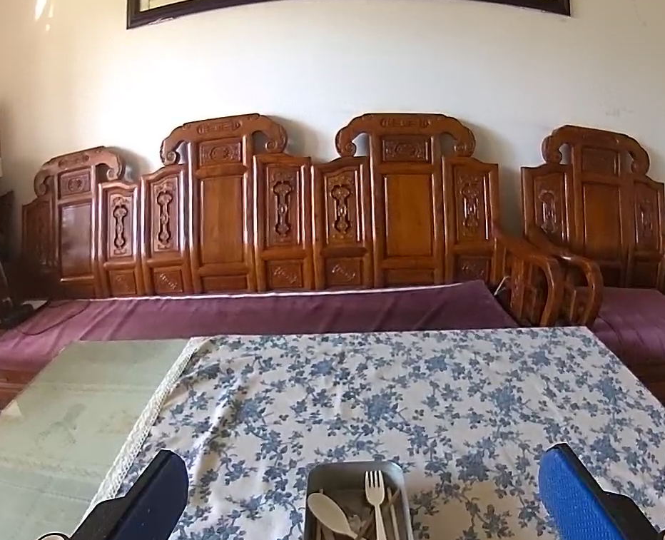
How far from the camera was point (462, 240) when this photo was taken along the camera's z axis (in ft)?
5.220

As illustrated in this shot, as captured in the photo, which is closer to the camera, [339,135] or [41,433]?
[41,433]

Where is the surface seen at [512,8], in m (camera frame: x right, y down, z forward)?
(0.680, -1.071, 1.423)

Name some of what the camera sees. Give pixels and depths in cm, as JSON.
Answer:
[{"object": "table", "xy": [509, 386], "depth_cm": 75.6}, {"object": "fork", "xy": [377, 514], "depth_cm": 47.4}]

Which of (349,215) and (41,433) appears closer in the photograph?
(41,433)

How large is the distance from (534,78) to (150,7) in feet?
5.182

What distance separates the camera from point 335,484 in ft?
1.747

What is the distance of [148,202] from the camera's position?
1674 millimetres

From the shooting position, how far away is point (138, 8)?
58.69 inches

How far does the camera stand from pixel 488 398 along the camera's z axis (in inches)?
28.63

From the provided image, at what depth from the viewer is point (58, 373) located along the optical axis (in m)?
0.876

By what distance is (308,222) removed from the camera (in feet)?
5.346

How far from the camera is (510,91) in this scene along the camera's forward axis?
1527 mm

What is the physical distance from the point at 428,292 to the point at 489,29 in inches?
42.28

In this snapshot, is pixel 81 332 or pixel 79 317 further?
pixel 79 317

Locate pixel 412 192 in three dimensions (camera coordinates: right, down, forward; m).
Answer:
(0.292, -0.289, 1.593)

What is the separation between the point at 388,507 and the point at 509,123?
4.978 ft

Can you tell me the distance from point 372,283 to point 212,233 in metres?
0.644
